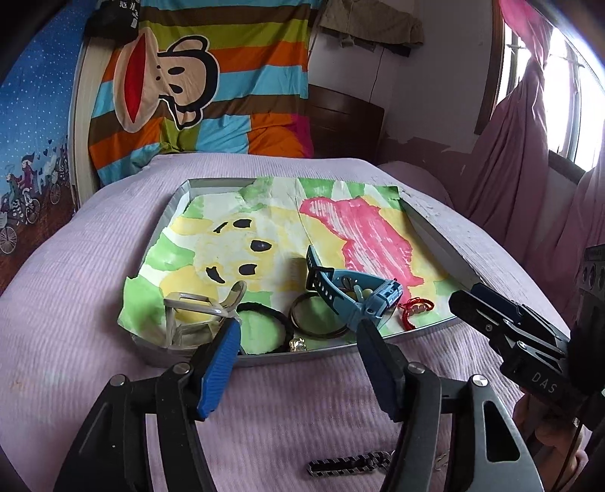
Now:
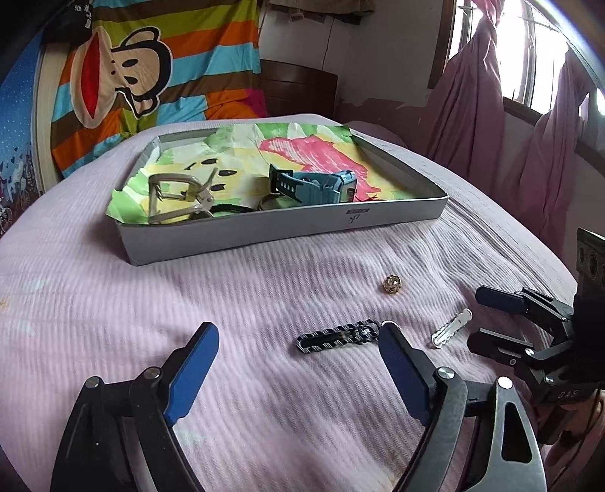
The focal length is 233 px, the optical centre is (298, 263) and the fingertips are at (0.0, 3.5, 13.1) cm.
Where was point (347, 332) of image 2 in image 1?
[356, 463]
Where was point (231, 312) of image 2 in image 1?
[250, 432]
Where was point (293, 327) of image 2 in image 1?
[307, 452]
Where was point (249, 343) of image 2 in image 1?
[264, 461]
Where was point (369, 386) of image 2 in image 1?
out of view
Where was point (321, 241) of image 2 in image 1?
[352, 363]
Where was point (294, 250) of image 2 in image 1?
[321, 374]
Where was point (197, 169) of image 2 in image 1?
[227, 234]
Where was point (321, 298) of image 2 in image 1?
[340, 424]
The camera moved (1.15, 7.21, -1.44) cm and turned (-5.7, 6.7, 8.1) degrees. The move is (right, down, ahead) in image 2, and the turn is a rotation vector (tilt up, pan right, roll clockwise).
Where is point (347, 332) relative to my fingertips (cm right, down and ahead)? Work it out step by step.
Match in image 1: (356, 463)
Lens distortion: too large to triangulate
Depth ~ 14.5 cm
Right of the camera ~ 3.2 cm
Down from the camera ~ 4.5 cm
Offset = (right, down, depth) - fingertips = (3.2, 4.5, 14.5) - (0.0, 3.5, 13.1) = (3.2, 1.0, 1.4) cm
Would closing now pinch that exact spot? maybe
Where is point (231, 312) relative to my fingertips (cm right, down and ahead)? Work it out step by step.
Match in image 1: (250, 432)
Lens distortion: too large to triangulate
Depth ~ 14.2 cm
Right of the camera ~ -4.3 cm
Down from the camera ~ 3.1 cm
Offset = (right, down, depth) - fingertips = (-4.3, 3.1, 14.2) - (0.0, 3.5, 13.1) = (-4.3, -0.4, 1.1) cm
Would closing now pinch that exact spot? maybe
